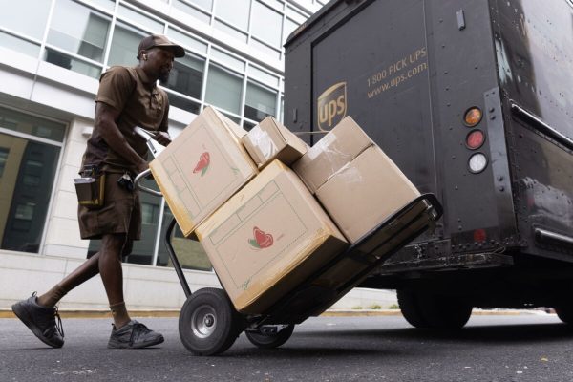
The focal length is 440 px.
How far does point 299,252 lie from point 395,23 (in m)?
2.28

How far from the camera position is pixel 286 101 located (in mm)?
4320

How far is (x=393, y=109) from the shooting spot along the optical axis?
10.7 ft

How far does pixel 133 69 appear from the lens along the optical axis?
2.66 meters

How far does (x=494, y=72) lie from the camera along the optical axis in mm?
2682

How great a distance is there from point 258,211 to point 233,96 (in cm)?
1021

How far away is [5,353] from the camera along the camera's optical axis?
88.7 inches

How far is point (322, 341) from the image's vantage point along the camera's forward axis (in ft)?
10.6

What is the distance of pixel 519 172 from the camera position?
262cm

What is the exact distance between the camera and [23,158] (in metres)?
8.25

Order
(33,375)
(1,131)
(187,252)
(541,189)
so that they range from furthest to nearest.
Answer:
(187,252) → (1,131) → (541,189) → (33,375)

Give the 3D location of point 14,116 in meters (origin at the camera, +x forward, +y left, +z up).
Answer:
(8.25, 5.12, 1.41)

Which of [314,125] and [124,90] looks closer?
[124,90]

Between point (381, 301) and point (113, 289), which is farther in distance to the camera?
point (381, 301)

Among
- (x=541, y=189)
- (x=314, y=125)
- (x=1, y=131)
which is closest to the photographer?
(x=541, y=189)

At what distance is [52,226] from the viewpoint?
320 inches

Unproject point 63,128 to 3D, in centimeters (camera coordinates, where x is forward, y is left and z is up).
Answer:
(879, 447, 125)

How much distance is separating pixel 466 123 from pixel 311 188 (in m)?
1.27

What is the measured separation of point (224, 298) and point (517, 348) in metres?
1.97

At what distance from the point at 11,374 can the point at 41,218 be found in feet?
24.5

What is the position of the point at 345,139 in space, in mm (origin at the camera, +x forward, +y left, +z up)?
(2127, -285, 248)

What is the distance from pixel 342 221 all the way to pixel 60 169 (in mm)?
8107

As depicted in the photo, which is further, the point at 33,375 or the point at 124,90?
the point at 124,90
